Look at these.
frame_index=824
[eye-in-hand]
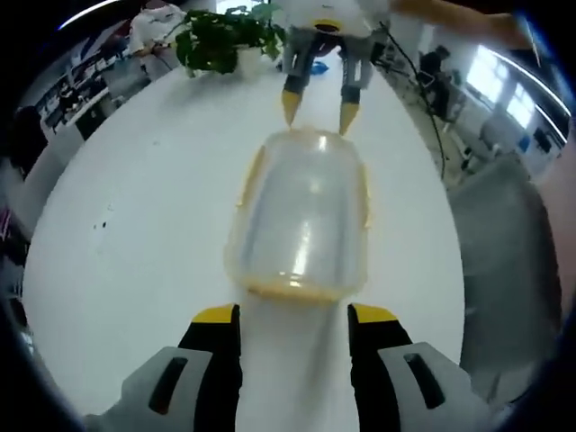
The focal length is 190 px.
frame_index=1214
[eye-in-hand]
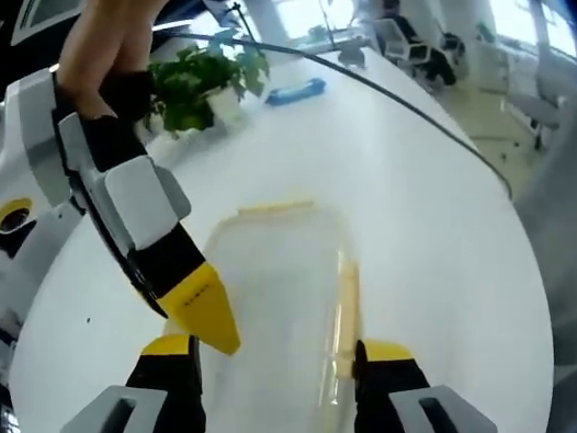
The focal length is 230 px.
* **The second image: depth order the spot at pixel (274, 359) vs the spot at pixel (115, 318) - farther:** The spot at pixel (115, 318).
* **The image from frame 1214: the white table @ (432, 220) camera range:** 8.1 inches.
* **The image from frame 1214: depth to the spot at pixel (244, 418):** 5.0 inches.
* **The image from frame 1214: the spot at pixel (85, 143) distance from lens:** 2.3 inches.
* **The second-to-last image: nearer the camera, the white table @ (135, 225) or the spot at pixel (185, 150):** The white table @ (135, 225).
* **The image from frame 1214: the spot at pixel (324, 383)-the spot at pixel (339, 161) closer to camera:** The spot at pixel (324, 383).
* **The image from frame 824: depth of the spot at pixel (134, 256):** 7.4 inches.
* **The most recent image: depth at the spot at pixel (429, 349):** 5.0 inches.
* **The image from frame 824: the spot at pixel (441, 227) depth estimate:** 9.4 inches.
